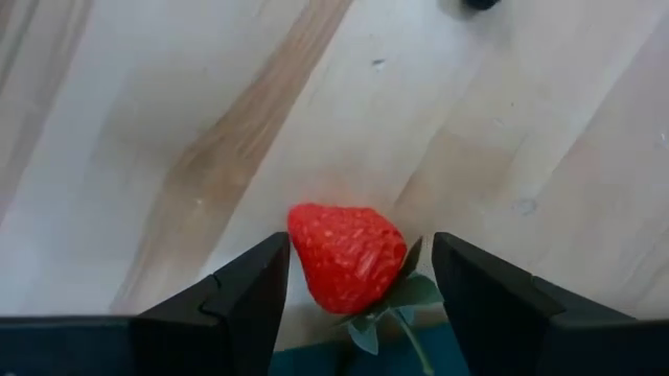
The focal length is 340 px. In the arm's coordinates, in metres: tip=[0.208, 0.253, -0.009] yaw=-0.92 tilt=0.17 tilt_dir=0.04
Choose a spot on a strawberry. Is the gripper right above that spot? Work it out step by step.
Strawberry: at (346, 255)
Where the gripper would land: (368, 249)
Offset right in the image ≈ -0.010 m
Offset up in the image ≈ 0.005 m
Image right, in the arm's axes = (cos(yaw), sin(yaw)) = (cos(-0.92), sin(-0.92)) = (0.606, -0.796)
Image up, in the arm's axes = (-sin(yaw), cos(yaw)) = (0.796, 0.606)
Move = offset right * image right + offset up * image up = -0.010 * (0.606, -0.796) + 0.005 * (0.796, 0.606) = (-0.002, 0.011) m
Target = tip + move = (0.208, 0.253) + (-0.002, 0.011) = (0.206, 0.264) m
Length of the move = sqrt((-0.002)^2 + 0.011^2) = 0.011 m
Lined up (within 0.02 m)? 0.011 < 0.02, so yes
